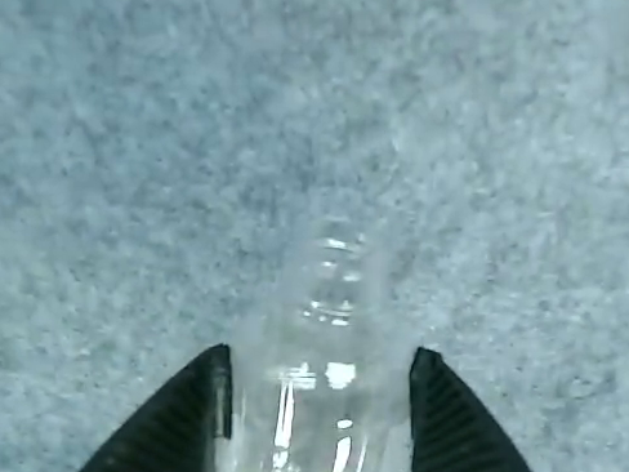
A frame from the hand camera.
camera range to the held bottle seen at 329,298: 141 millimetres
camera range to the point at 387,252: 135 millimetres
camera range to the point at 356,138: 125 millimetres
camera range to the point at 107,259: 142 millimetres
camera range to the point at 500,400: 149 millimetres
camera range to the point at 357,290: 140 millimetres
